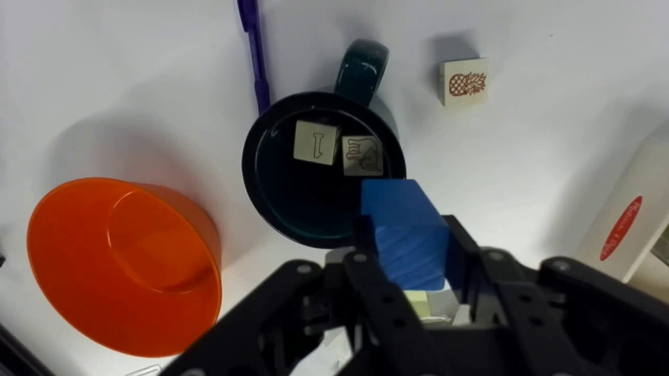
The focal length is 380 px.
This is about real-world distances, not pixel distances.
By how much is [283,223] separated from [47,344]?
0.43 m

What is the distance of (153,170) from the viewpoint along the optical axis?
364 millimetres

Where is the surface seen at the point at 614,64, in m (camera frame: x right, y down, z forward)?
(0.198, -0.091, 0.275)

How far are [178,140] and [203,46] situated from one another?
0.286ft

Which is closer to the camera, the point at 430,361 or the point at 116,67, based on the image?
the point at 430,361

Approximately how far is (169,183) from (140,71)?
103 mm

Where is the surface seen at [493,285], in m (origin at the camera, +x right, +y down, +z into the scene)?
(0.043, 0.026, 0.104)

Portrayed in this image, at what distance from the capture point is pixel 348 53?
0.23m

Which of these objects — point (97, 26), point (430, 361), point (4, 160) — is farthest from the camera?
point (4, 160)

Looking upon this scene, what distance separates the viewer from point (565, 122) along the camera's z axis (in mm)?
295

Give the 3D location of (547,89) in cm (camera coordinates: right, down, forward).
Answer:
(15.7, -7.7, 28.7)

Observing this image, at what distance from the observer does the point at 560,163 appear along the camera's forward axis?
0.31 m

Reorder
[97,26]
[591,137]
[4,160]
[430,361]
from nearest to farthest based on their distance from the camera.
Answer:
[430,361] < [591,137] < [97,26] < [4,160]

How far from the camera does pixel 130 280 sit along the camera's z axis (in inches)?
15.97

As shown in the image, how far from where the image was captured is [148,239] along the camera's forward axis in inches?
15.25

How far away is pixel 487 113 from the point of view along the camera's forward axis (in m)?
0.30

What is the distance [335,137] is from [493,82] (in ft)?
0.42

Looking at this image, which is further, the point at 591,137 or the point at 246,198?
the point at 246,198

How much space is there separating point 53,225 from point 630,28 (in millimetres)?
481

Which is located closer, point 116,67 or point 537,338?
point 537,338

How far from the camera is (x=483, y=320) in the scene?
0.11 metres

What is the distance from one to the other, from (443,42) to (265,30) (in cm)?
13.8

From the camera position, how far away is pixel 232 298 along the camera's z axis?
405mm
